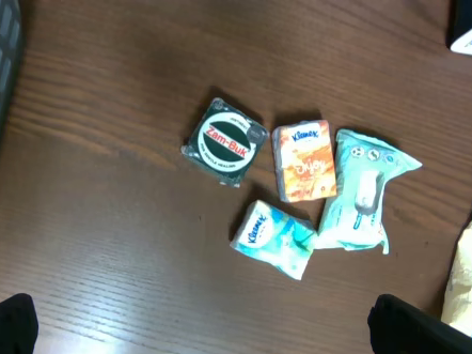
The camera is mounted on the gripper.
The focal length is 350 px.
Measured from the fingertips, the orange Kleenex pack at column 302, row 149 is 26.4 centimetres away.
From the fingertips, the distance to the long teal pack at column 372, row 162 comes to 30.0 centimetres.
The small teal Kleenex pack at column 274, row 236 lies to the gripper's right.
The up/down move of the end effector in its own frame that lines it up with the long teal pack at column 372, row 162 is 4.8 centimetres down.
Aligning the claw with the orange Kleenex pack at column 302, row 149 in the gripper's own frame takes 9.7 centimetres right and 3.5 centimetres down.
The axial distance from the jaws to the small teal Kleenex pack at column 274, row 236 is 20.1 centimetres.
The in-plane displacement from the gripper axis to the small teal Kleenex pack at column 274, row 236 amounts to 7.0 centimetres right and 10.6 centimetres down.
